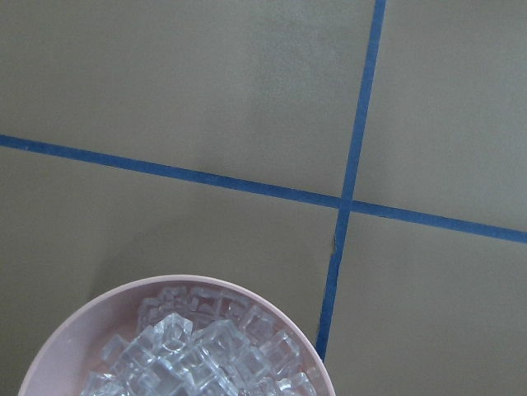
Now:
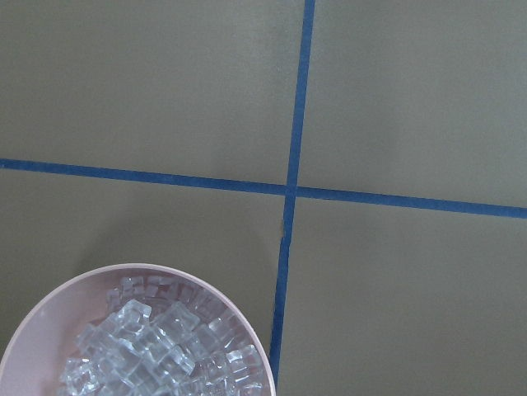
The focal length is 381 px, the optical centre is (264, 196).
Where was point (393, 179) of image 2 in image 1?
[454, 202]
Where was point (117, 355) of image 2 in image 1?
[152, 374]
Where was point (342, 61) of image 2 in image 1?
[409, 71]
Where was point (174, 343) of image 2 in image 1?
[218, 365]
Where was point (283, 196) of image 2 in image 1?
[337, 210]
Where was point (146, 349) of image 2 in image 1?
[186, 370]
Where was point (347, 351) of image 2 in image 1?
[393, 383]
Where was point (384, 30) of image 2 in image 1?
[456, 43]
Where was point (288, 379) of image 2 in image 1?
out of view
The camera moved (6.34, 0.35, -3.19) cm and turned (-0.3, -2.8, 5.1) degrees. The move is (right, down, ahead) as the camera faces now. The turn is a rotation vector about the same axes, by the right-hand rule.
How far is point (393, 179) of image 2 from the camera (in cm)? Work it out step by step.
Same point in image 1: (454, 202)
Lens distortion: small
Without the rotation = (454, 202) rotated by (0.3, 2.8, -5.1) degrees = (478, 182)
Shift in x = 478 - 393 = 85 px
Pixels from centre = 478 - 264 = 214 px
Depth = (focal length * move right - pixels from centre * move ahead) / shift = (381 * 6.34 - 214 * (-3.19)) / 85 = (2415.54 - (-682.66)) / 85 = 3098.2 / 85 = 36.4 cm
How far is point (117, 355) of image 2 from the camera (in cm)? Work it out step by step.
Same point in image 1: (152, 374)
Lens distortion: small
Without the rotation = (152, 374) rotated by (0.3, 2.8, -5.1) degrees = (188, 378)
Shift in x = 188 - 117 = 71 px
Pixels from centre = 188 - 264 = -76 px
Depth = (focal length * move right - pixels from centre * move ahead) / shift = (381 * 6.34 - (-76) * (-3.19)) / 71 = (2415.54 - 242.44) / 71 = 2173.1 / 71 = 30.6 cm
